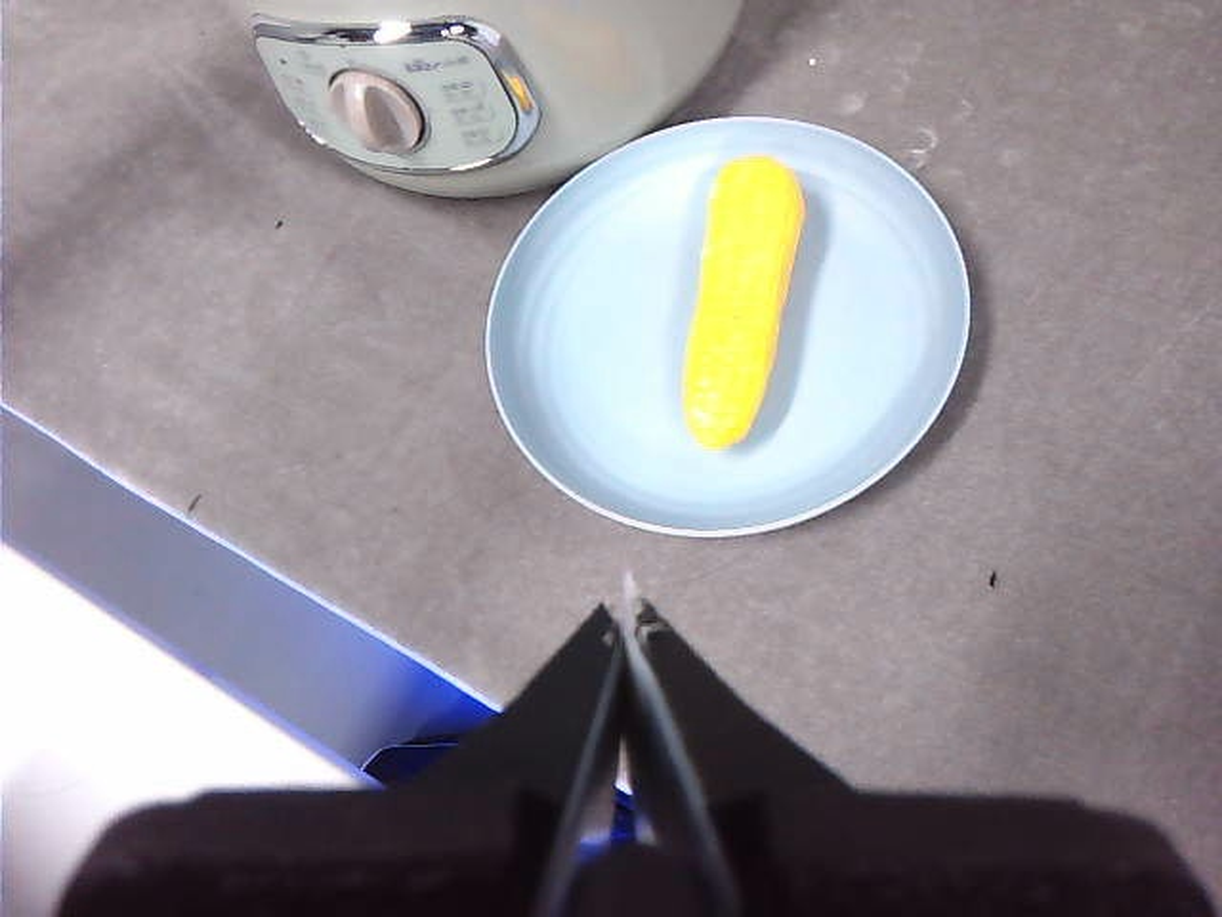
I'd like to know the width of the plate. (in centimeters)
Answer: 19.9
